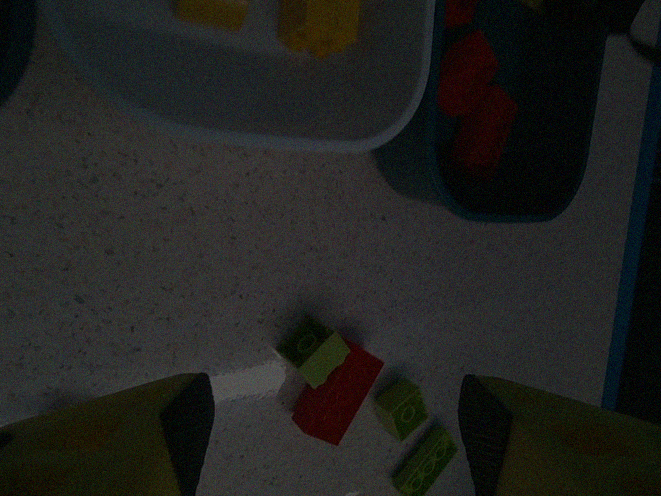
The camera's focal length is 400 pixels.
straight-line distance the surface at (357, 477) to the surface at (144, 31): 32.7 centimeters
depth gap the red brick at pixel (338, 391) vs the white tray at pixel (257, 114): 3.7 centimeters
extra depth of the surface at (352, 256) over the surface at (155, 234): 6.9 centimeters
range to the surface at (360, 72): 22.6 centimeters
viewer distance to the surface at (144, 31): 18.7 centimeters
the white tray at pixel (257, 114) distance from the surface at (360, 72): 6.3 centimeters
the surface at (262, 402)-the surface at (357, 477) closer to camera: the surface at (262, 402)
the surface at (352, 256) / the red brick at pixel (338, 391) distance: 8.9 centimeters
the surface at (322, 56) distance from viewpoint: 23.0 centimeters
